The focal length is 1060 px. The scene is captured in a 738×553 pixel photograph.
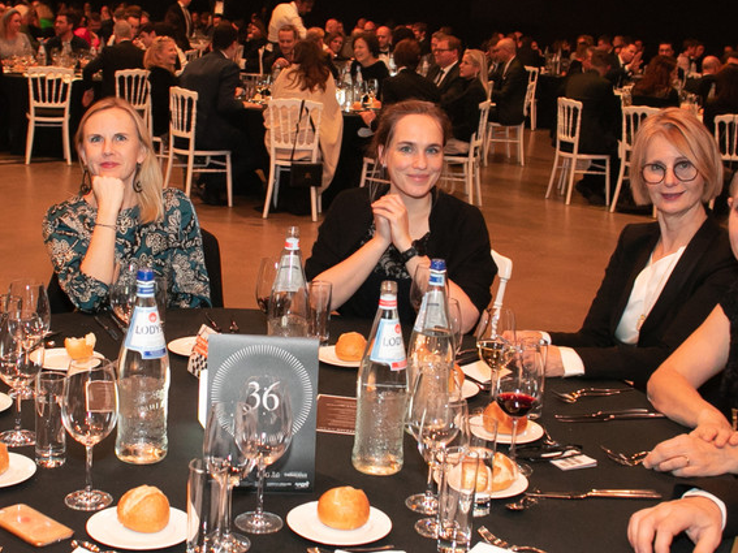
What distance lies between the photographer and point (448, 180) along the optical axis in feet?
31.4

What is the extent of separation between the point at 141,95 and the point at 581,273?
449 cm

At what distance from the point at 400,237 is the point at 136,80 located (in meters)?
6.71

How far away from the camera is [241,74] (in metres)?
9.43

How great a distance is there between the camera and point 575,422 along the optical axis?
2.33m

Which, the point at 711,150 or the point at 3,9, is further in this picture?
the point at 3,9

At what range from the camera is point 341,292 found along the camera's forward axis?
3095 millimetres

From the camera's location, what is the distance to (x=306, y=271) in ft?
11.1

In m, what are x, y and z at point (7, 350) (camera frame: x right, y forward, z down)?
(-0.71, 2.04, 0.14)

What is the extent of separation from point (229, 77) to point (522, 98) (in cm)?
391

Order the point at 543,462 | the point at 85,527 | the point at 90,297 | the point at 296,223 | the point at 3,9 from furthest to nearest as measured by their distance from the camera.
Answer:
1. the point at 3,9
2. the point at 296,223
3. the point at 90,297
4. the point at 543,462
5. the point at 85,527

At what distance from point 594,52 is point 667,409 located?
26.6 ft

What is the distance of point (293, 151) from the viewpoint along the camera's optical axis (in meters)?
8.05

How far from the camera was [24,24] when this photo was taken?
42.0 ft

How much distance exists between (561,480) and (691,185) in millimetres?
1244

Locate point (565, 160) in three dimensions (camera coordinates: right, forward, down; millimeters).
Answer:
(2006, 10946, -1193)

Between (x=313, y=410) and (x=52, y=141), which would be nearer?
(x=313, y=410)

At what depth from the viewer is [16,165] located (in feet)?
31.4

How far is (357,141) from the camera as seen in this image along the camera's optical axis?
8.58 m

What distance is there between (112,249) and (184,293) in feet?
0.84

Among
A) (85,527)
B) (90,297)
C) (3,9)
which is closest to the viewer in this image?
(85,527)

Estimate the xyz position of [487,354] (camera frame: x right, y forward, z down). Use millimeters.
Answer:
(256, 2334, 169)

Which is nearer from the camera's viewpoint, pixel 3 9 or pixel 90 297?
pixel 90 297
